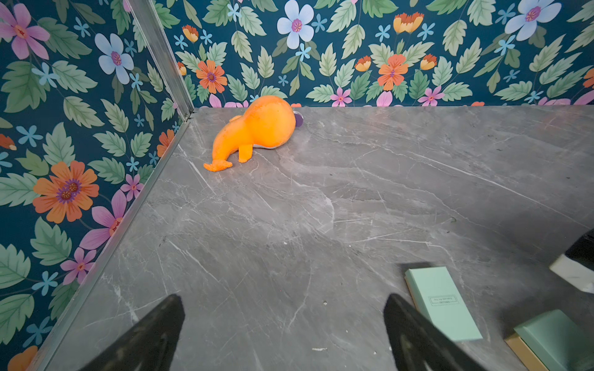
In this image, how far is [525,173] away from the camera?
0.411 metres

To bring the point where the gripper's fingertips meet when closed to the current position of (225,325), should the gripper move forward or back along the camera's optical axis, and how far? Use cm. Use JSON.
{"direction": "forward", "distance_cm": 19.1}

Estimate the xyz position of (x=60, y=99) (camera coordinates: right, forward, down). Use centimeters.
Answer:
(-37.7, 34.8, -13.6)

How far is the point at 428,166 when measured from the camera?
435 millimetres

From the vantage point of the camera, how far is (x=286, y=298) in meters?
0.302

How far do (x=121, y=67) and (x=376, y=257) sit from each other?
2.045ft

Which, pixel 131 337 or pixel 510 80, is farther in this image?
pixel 510 80

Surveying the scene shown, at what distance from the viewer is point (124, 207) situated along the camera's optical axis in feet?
1.533

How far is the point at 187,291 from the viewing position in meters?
0.315

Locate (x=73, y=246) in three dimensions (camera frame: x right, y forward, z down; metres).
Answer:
(-0.375, 0.367, 0.099)

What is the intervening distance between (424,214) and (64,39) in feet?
2.224

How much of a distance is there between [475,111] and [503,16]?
18.6 cm

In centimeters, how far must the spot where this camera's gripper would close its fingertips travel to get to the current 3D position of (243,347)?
23.4

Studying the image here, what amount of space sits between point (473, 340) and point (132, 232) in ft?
1.771

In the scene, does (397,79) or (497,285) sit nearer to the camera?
(497,285)

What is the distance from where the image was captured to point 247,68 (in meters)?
0.561

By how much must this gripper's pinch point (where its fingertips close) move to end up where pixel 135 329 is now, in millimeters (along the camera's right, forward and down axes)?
(-53, -23, -4)

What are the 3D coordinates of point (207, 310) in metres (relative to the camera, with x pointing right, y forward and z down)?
(-0.114, 0.299, 0.166)

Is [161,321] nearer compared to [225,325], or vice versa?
[161,321]

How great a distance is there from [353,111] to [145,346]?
0.598m

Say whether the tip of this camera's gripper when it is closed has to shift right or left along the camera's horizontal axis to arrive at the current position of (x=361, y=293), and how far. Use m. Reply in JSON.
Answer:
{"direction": "right", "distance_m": 0.107}

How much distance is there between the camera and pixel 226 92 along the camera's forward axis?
617mm

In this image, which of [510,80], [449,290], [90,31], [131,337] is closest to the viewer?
[131,337]

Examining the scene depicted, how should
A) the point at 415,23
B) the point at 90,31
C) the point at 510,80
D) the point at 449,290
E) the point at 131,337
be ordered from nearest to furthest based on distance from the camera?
1. the point at 131,337
2. the point at 449,290
3. the point at 90,31
4. the point at 415,23
5. the point at 510,80

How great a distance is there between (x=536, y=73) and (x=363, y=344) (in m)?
0.695

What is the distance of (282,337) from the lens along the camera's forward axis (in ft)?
0.900

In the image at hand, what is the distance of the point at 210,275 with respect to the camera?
1.077 ft
